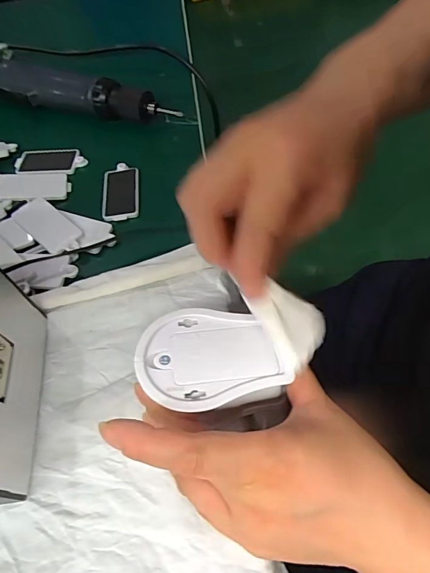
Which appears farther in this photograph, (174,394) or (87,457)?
(87,457)

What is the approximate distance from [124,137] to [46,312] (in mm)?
210

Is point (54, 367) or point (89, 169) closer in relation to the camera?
point (54, 367)

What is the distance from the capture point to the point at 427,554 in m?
0.18

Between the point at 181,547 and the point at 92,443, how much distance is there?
83 mm

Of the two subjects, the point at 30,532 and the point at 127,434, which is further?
the point at 30,532

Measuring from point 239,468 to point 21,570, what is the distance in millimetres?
149

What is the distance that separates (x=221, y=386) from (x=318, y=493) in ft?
0.23

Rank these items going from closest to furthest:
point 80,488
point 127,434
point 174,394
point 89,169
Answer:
point 127,434
point 174,394
point 80,488
point 89,169

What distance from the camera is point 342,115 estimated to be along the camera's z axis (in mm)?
214

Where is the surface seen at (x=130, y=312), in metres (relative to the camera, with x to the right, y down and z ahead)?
(-0.065, 0.020, 0.305)

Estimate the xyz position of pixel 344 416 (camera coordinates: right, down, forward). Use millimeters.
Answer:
(72, 72, 220)

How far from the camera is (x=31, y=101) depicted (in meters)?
0.43

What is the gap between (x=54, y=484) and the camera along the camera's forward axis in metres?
0.25

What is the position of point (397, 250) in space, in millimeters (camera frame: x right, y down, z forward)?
(600, -119, 1306)

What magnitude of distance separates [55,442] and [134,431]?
105 mm

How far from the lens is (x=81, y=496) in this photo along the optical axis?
0.24 m

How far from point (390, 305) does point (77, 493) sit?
0.33 metres

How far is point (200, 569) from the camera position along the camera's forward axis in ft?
0.72

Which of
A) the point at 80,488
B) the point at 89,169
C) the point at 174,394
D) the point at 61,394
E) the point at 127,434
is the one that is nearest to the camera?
the point at 127,434

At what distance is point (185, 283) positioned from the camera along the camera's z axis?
0.32 m

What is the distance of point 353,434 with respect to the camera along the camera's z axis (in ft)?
0.68

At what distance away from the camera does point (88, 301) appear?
1.015 feet
